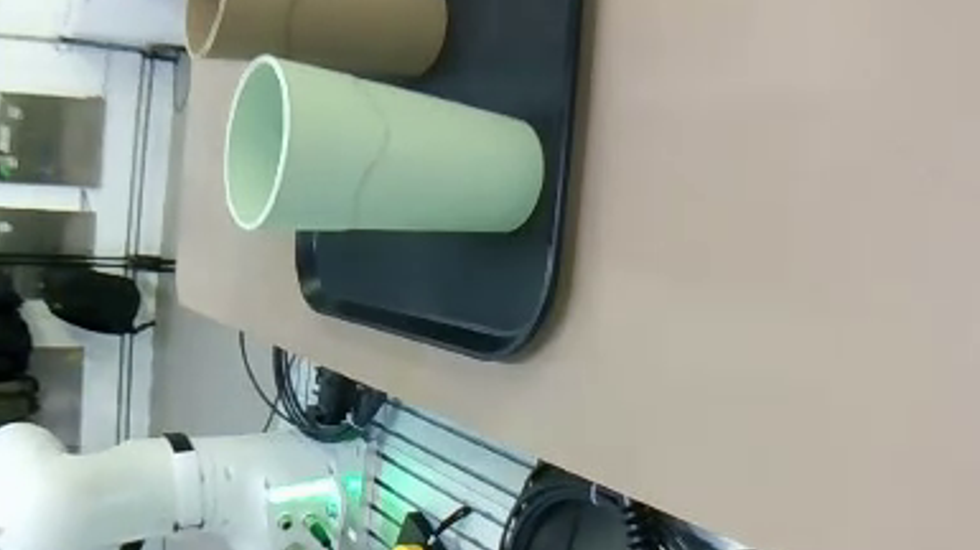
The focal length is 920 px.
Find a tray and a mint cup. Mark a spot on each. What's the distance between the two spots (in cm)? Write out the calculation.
Tray: pixel (469, 294), depth ~ 56.4 cm
Mint cup: pixel (327, 154), depth ~ 42.2 cm
Difference across the image ~ 9.5 cm
Depth difference = 56.4 - 42.2 = 14.2 cm
Total distance = sqrt(difference across the image**2 + depth difference**2) = sqrt(9.5**2 + 14.2**2) = 17.1 cm
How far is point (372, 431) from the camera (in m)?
0.971
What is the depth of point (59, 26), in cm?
377.3
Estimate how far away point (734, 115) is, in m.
0.376
